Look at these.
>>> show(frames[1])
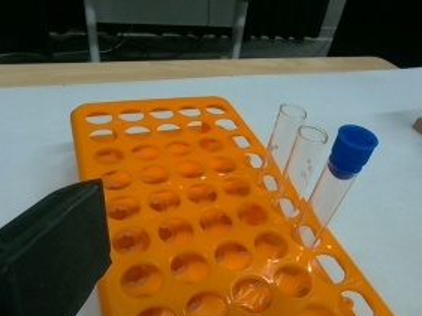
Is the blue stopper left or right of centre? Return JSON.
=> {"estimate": "right"}
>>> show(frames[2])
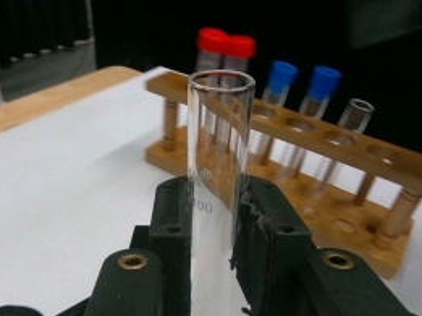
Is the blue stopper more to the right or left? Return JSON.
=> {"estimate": "right"}
